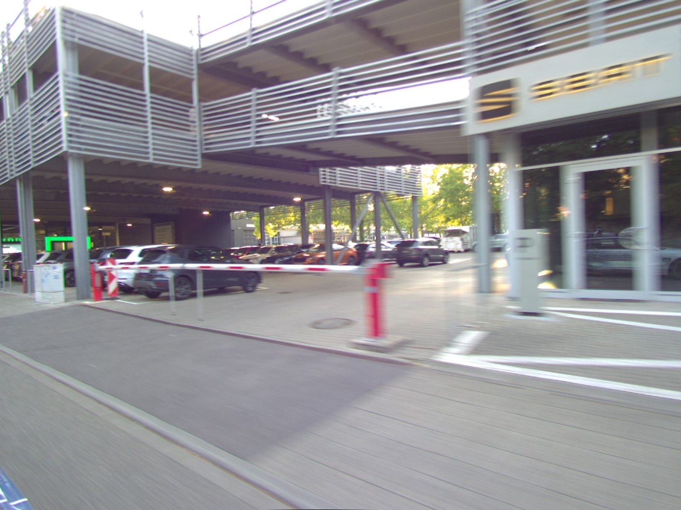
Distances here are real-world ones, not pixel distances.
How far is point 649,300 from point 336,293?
7.27 metres

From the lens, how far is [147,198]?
3000 cm

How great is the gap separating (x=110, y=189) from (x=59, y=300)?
43.1 ft

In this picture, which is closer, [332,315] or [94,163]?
[332,315]

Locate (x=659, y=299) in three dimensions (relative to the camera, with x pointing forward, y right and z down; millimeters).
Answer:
(7349, 5317, 729)

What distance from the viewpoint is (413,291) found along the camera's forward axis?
37.3ft

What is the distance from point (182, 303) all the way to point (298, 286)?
510cm

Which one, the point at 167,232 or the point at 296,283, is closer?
the point at 296,283

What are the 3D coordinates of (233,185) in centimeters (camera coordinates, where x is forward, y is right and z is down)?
(2328, -599, -379)

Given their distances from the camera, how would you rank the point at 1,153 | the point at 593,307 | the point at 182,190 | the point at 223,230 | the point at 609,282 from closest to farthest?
the point at 593,307, the point at 609,282, the point at 1,153, the point at 182,190, the point at 223,230

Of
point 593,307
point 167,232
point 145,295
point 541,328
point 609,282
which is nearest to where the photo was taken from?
point 541,328

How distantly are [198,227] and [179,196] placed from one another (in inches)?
505

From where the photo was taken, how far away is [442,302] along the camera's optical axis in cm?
844

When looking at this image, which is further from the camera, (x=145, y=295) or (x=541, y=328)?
(x=145, y=295)

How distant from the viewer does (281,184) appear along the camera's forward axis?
85.8 feet

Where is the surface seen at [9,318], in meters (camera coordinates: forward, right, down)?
(10.11, -8.17, 1.51)

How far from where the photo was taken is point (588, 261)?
320 inches

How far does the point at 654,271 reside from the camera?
737 centimetres

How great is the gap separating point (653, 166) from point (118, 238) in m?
48.7

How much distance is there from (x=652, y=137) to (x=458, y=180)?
37808 millimetres

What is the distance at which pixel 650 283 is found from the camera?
7409mm

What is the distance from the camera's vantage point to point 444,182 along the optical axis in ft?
141

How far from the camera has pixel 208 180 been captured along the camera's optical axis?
22.1 metres
